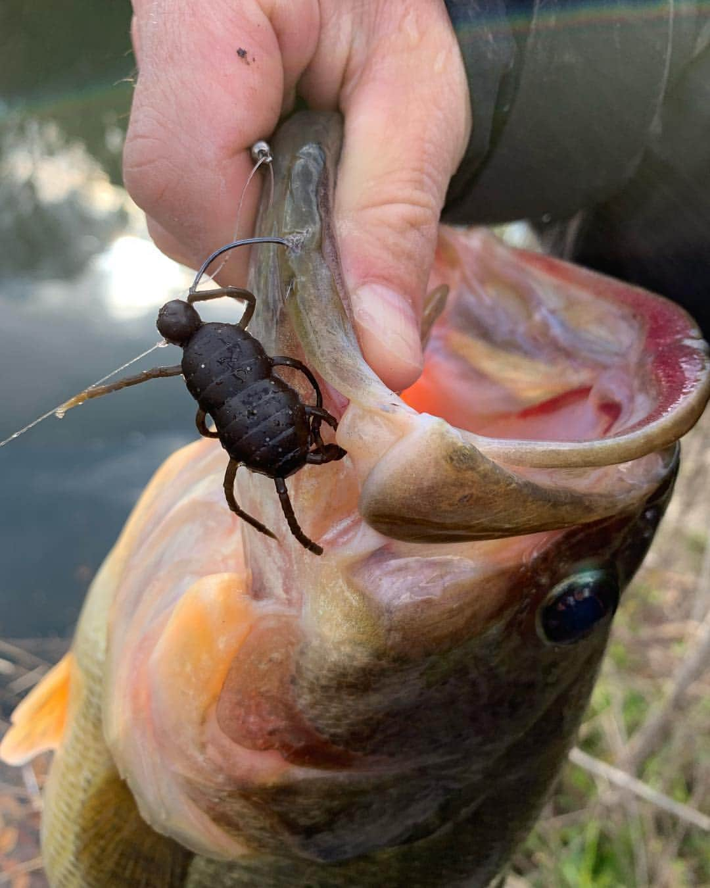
the black insect lure seen at (242, 394) z-depth: 229 millimetres.
